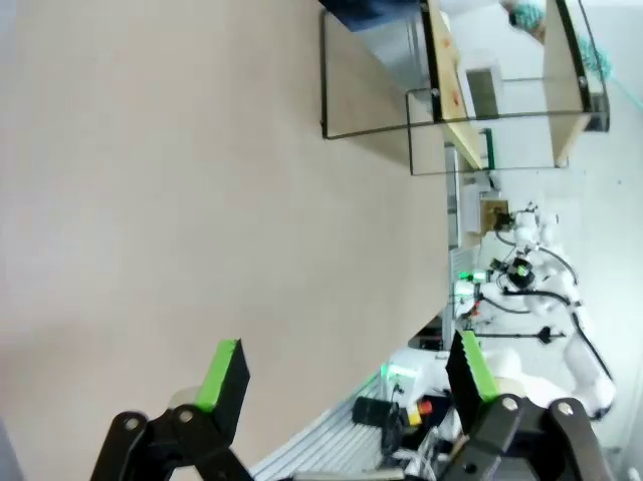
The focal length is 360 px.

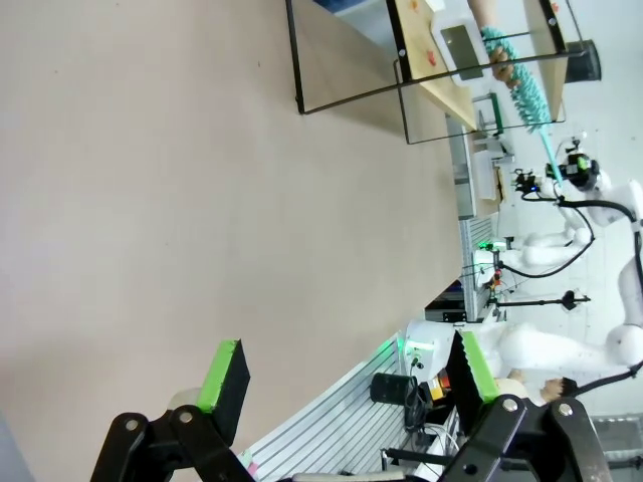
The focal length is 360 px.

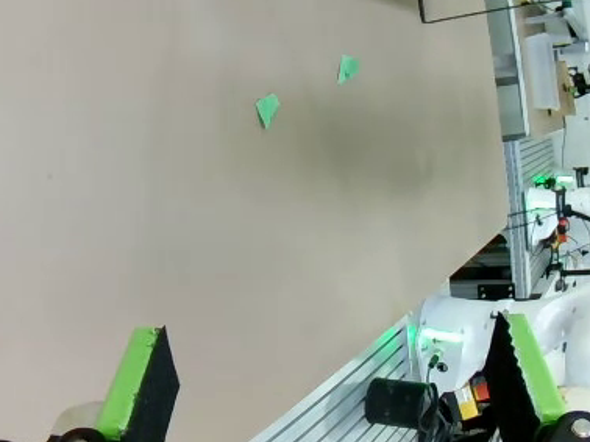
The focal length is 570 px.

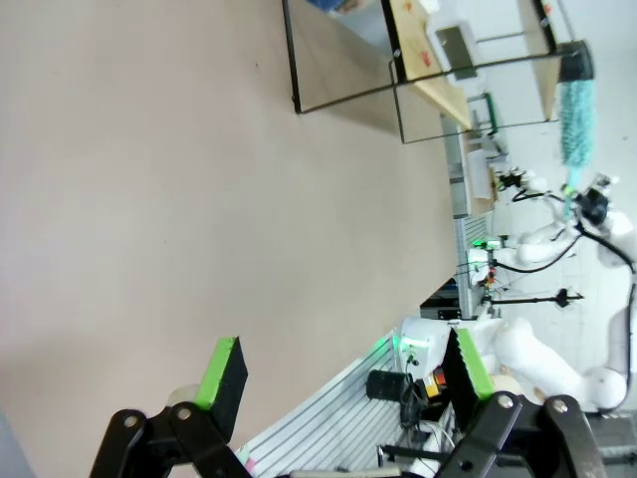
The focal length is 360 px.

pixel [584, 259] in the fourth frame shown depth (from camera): 9ft
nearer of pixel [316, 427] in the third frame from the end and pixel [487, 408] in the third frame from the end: pixel [487, 408] in the third frame from the end
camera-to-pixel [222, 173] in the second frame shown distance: 1ft
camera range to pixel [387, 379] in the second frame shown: 3ft
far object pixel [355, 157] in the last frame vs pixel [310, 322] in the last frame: pixel [355, 157] in the last frame
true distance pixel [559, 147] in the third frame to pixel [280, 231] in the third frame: 10ft
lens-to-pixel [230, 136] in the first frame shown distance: 1ft
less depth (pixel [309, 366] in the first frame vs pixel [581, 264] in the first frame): pixel [309, 366] in the first frame
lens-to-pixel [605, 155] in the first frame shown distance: 8ft
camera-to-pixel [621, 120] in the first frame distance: 8ft
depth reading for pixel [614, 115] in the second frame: 8ft
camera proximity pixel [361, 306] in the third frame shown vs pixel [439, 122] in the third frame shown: pixel [361, 306] in the third frame shown
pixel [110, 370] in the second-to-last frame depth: 1ft
